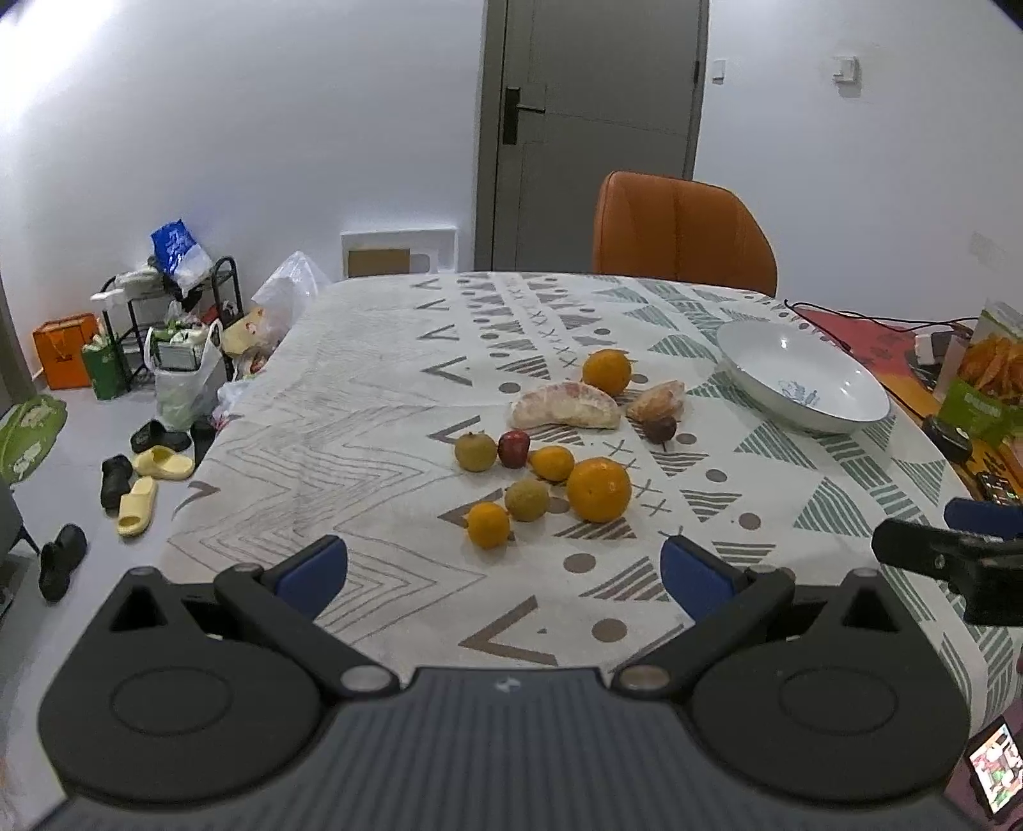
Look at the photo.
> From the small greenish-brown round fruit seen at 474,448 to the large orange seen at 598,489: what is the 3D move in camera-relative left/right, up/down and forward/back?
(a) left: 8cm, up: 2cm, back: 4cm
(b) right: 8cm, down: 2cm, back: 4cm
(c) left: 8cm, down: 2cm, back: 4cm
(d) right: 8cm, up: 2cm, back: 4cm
b
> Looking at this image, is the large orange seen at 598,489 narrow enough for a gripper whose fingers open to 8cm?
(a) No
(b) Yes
b
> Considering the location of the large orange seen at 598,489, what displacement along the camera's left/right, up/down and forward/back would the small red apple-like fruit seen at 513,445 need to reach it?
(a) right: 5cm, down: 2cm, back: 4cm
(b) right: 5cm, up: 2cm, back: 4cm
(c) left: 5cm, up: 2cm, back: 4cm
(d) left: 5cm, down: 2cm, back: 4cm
a
